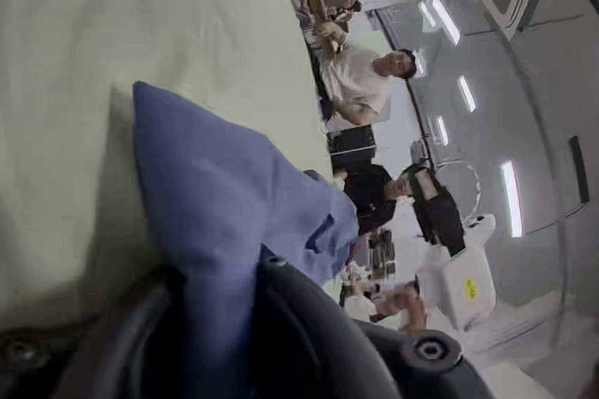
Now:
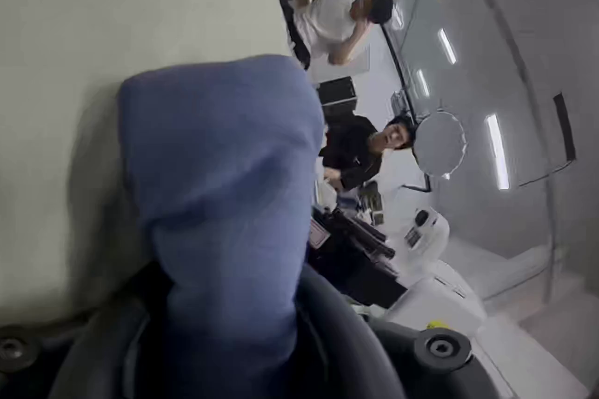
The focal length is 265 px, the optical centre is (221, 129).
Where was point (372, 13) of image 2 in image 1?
[396, 71]
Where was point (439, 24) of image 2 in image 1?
[459, 71]
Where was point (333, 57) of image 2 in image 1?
[358, 112]
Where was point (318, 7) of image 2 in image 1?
[343, 60]
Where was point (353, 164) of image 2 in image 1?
[368, 210]
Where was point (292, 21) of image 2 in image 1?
[318, 72]
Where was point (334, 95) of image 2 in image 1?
[351, 143]
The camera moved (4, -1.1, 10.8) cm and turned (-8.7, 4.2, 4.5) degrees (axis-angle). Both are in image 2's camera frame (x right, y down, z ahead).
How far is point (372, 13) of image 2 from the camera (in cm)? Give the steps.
Match in image 1: (396, 71)
Lens distortion: too large to triangulate
Estimated depth ≈ 133.8 cm
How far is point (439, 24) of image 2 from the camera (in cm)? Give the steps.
Match in image 1: (459, 71)
Lens distortion: too large to triangulate
Estimated depth ≈ 434.4 cm
